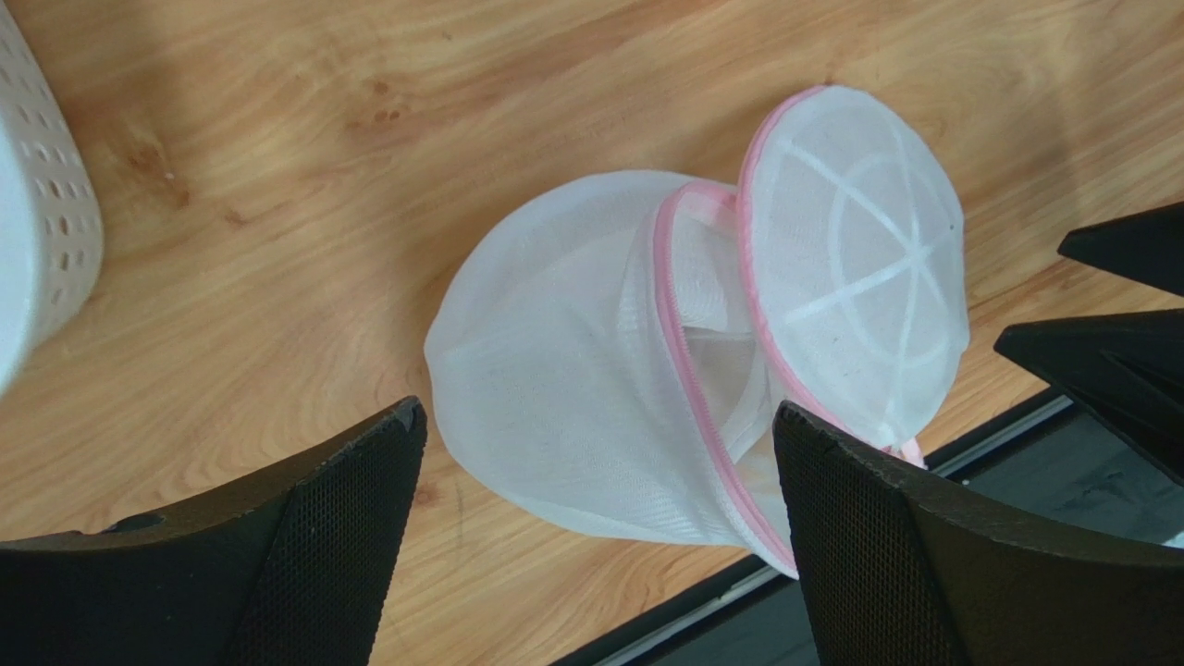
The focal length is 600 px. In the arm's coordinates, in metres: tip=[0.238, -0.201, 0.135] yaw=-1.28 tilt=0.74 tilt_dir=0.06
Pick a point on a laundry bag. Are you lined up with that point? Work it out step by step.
Laundry bag: at (766, 274)
Going straight down, the gripper lands at: (569, 376)
Error right in the image ≈ 0.075 m
Error up in the image ≈ 0.032 m
Image right, in the arm's axes = (cos(yaw), sin(yaw)) = (cos(-1.28), sin(-1.28)) = (0.287, -0.958)
Image up, in the arm's axes = (-sin(yaw), cos(yaw)) = (0.958, 0.287)
Move = error right · image right + error up · image up = 0.075 · (0.287, -0.958) + 0.032 · (0.958, 0.287) = (0.052, -0.063) m
Goal = tip + move = (0.238, -0.201) + (0.052, -0.063) = (0.290, -0.264) m
Distance to move = √(0.052² + (-0.063)²) = 0.082 m
Lined up (within 0.02 m)? 0.082 ≥ 0.02, so no
